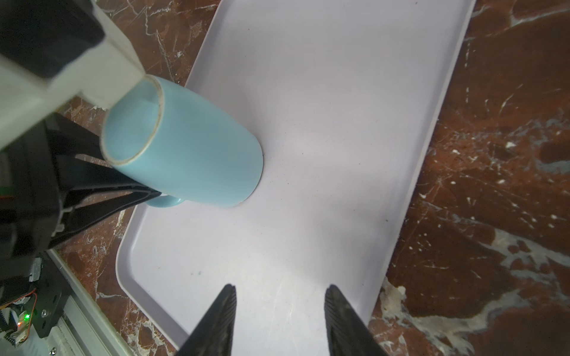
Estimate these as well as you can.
With y measured upward from the image's bottom edge, is the y of the handle greater than the y of the light-blue mug? No.
If the hand sits mid-frame, which side of it, right or left, has more room to spare because of the light-blue mug? Right.
